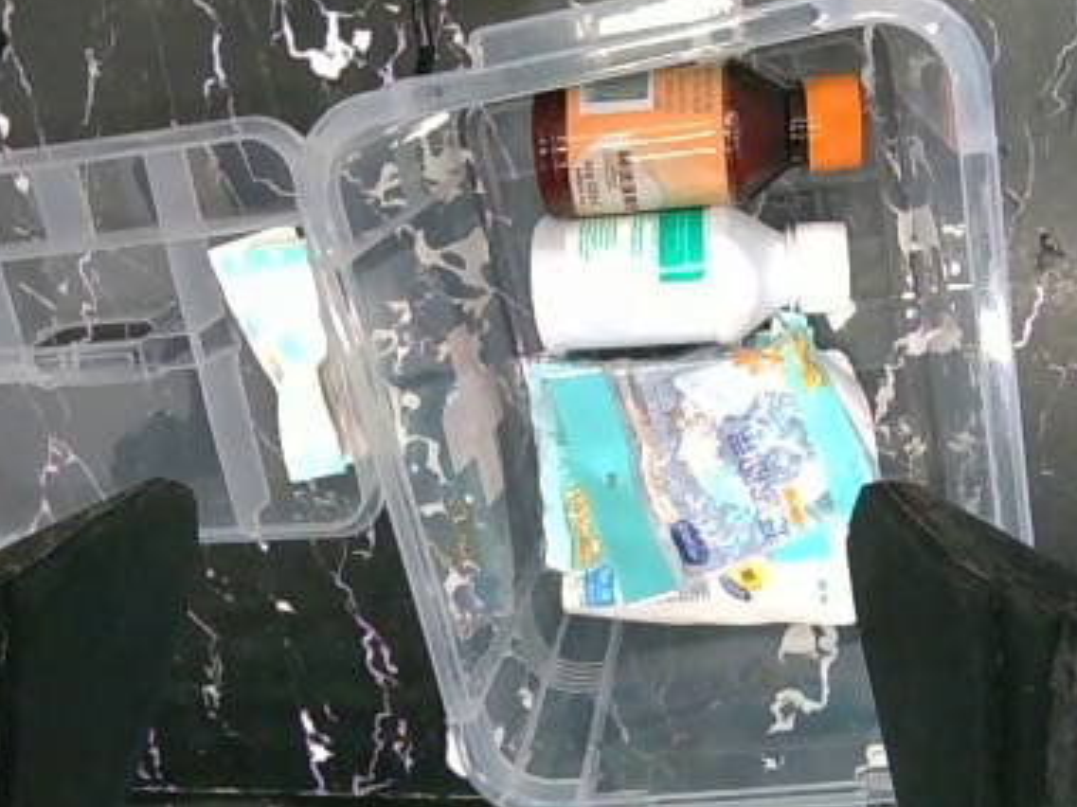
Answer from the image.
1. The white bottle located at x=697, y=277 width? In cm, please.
4.1 centimetres
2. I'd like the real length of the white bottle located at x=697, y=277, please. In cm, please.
10.0 centimetres
